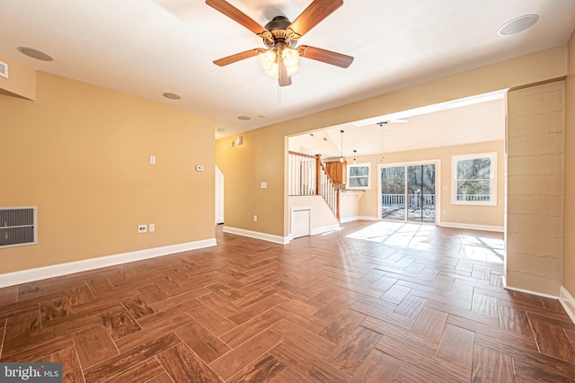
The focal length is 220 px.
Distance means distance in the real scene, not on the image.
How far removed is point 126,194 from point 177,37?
8.03 ft

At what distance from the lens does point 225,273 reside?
294 cm

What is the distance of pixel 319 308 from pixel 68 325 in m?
2.08

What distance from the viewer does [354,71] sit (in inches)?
107

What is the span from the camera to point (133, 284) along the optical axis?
2596 mm

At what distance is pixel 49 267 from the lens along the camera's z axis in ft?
9.15

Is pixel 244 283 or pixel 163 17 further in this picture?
pixel 244 283

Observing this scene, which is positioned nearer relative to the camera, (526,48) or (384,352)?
(384,352)

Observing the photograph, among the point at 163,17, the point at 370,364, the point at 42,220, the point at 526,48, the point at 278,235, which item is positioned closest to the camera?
the point at 370,364

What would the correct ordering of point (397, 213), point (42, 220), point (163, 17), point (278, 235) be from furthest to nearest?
point (397, 213) → point (278, 235) → point (42, 220) → point (163, 17)

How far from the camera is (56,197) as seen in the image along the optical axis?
2.85 metres

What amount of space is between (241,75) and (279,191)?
247cm

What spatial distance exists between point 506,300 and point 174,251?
4.51 meters

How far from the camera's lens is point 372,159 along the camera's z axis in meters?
8.42

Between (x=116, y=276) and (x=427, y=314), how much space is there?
3.54 m

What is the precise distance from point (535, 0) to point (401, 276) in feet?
9.35

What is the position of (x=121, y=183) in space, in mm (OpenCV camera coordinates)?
(-2512, -116, 3361)

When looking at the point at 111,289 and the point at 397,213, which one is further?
the point at 397,213

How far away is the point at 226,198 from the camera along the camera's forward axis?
5.98m

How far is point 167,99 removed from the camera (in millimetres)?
3615

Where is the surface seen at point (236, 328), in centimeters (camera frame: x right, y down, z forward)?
(-40, 109, 176)

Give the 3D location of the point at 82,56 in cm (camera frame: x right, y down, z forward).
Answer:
(-225, -148, 243)

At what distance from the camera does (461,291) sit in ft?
7.98
